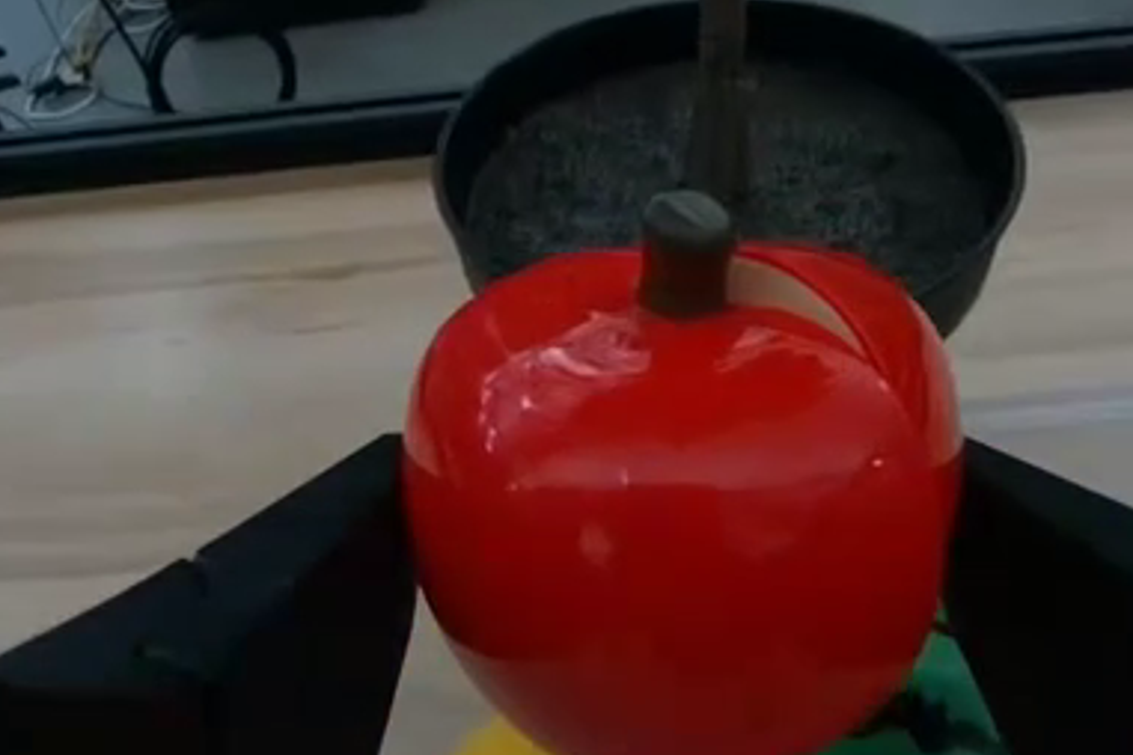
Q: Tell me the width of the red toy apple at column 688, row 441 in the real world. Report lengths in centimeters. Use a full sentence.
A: Measured across, the red toy apple at column 688, row 441 comes to 5.0 cm.
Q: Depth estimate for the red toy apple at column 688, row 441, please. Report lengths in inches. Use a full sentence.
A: The red toy apple at column 688, row 441 is at a depth of 3.0 in.
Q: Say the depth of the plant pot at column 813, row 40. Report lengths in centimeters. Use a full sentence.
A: The depth of the plant pot at column 813, row 40 is 24.5 cm.
